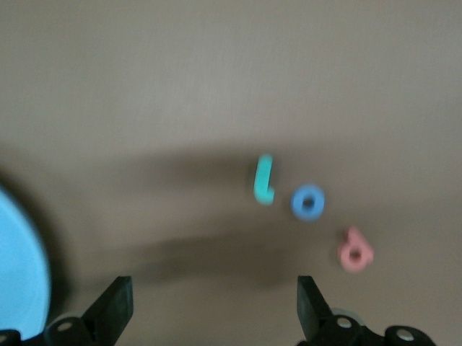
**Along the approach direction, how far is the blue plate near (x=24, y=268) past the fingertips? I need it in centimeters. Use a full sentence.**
The axial distance from the jaws to the blue plate is 4.3 centimeters.

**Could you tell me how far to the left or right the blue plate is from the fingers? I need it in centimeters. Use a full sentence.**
The lateral offset of the blue plate from the gripper fingertips is 14.6 centimeters to the left.

